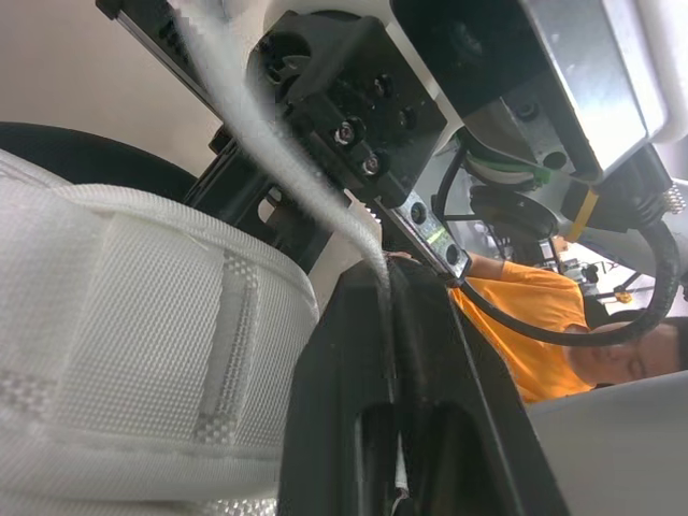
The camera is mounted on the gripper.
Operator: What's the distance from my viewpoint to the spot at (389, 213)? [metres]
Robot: 0.100 m from the camera.
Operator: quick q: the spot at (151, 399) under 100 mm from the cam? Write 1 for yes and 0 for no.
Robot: 1
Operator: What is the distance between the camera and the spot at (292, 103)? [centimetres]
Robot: The spot at (292, 103) sits about 8.7 cm away.
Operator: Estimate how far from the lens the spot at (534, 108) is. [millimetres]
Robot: The camera is 74 mm from the spot at (534, 108).
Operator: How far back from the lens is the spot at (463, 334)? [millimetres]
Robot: 65 mm or so.
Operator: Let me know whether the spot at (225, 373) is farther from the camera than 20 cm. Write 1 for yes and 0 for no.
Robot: 0
